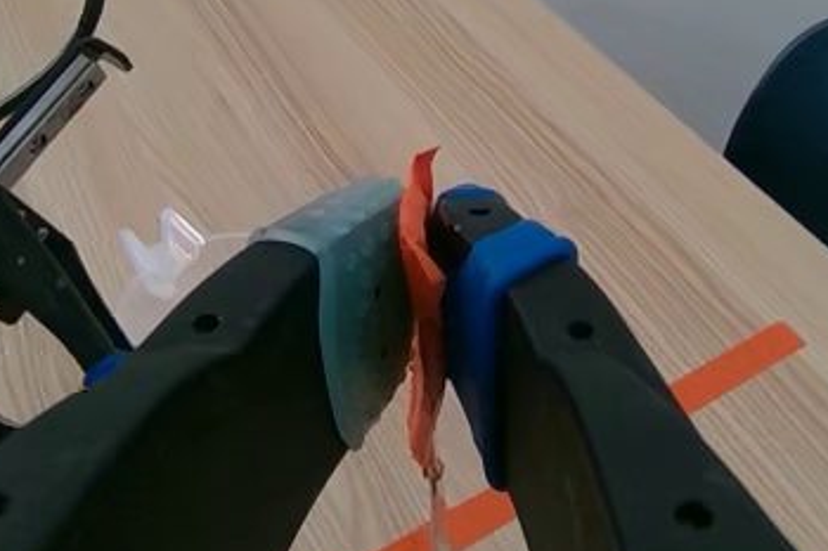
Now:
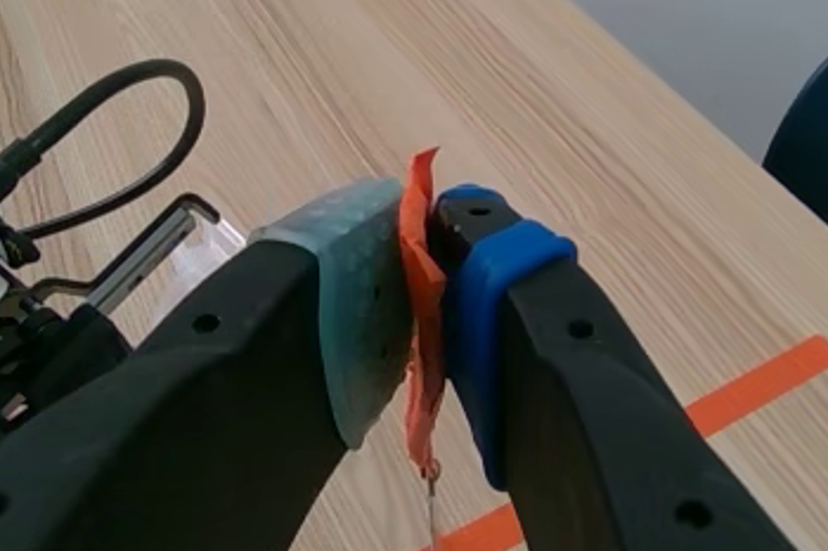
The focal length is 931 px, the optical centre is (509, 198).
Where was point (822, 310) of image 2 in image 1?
[783, 297]
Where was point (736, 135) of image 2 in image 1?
[698, 126]
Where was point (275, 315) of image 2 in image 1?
on the gripper
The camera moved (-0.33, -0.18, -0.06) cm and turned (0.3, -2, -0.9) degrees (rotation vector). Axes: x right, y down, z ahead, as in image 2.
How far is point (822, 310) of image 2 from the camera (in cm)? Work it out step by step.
Same point in image 1: (783, 297)
Lens distortion: small
Without the rotation = (783, 297) rotated by (-0.3, 2, 0.9) degrees = (817, 308)
Parallax in x = 817 - 822 = -5 px, too small to triangulate
Depth by eye: about 51.9 cm
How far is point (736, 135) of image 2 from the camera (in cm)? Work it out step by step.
Same point in image 1: (698, 126)
Lens distortion: small
Without the rotation = (698, 126) rotated by (-0.3, 2, 0.9) degrees = (733, 134)
Parallax in x = 733 - 736 = -3 px, too small to triangulate
Depth by eye: about 125.0 cm
